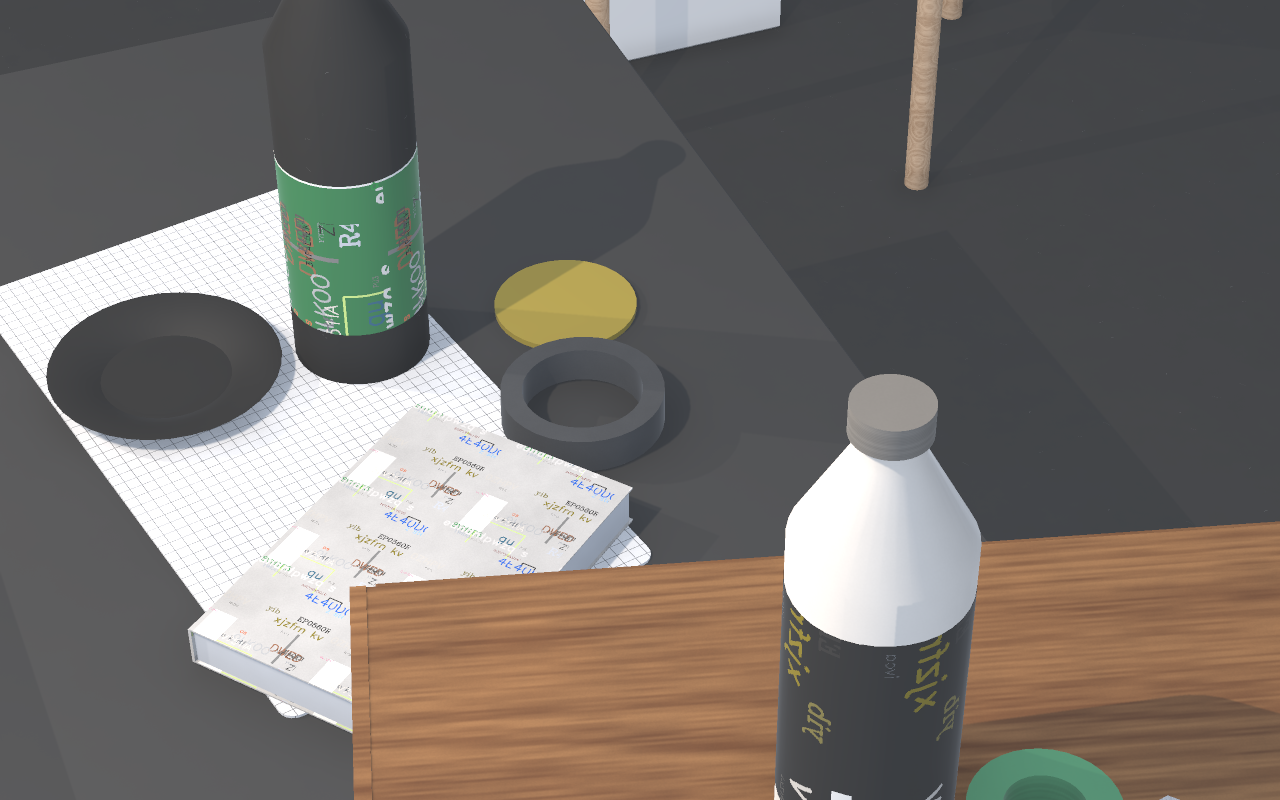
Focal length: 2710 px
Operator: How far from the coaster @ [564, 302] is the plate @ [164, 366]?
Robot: Approx. 0.27 meters.
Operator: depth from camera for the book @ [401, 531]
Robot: Approx. 1.59 meters.
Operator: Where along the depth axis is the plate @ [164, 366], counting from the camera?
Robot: Approx. 1.75 meters.
